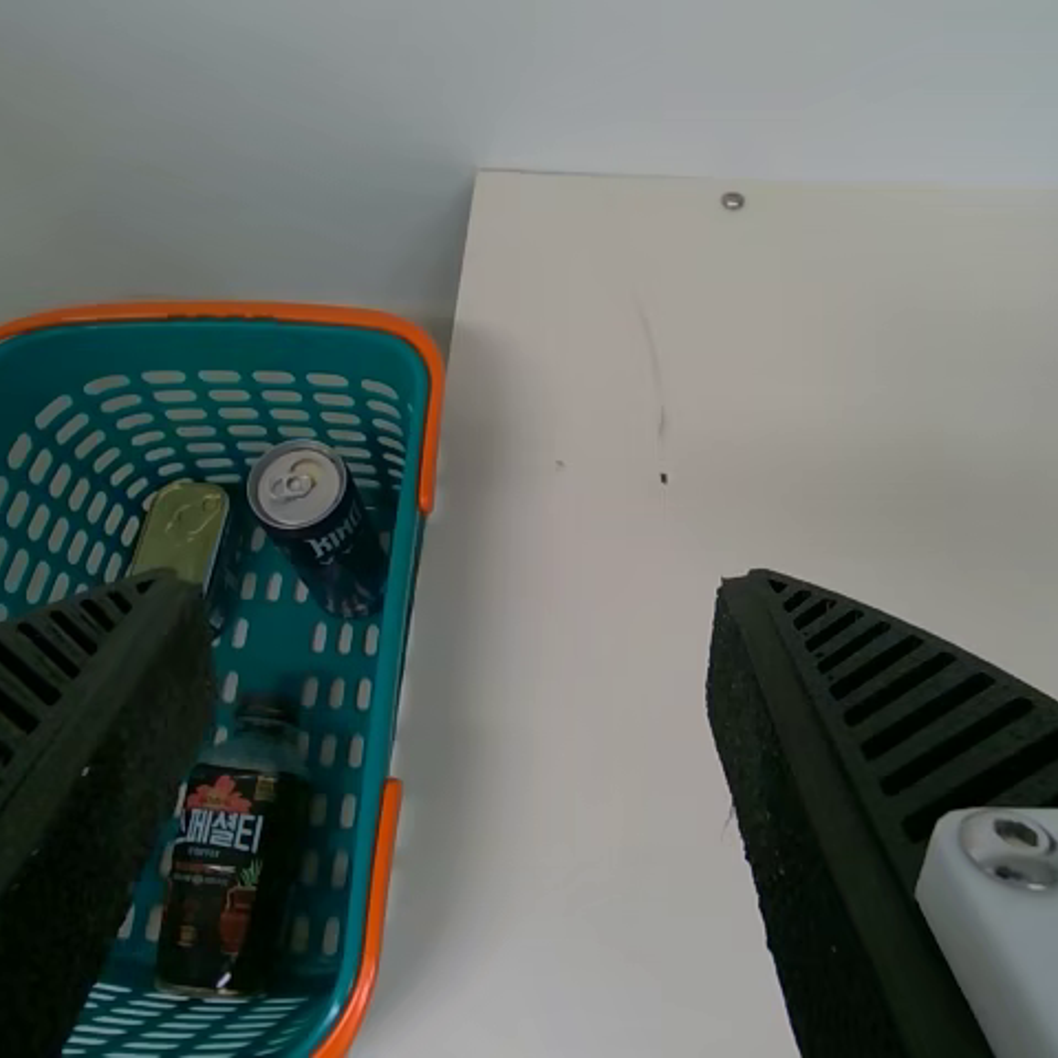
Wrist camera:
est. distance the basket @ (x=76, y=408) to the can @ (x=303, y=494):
0.18 m
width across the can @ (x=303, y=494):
0.05 m
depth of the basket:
0.53 m
